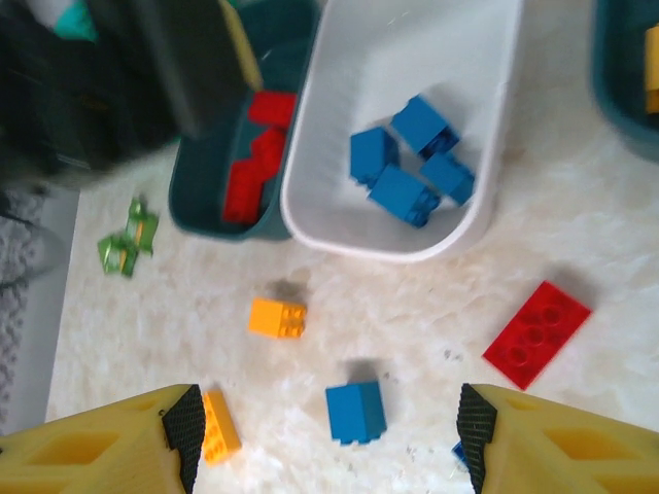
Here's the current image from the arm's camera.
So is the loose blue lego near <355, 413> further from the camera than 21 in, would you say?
Nope
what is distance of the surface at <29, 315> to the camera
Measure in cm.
68.7 cm
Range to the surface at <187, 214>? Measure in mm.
427 mm
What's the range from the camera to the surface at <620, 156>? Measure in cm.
25.7 cm
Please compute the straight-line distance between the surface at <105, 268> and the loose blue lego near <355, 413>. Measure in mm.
459 mm
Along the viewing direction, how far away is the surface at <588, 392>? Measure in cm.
24.4 cm
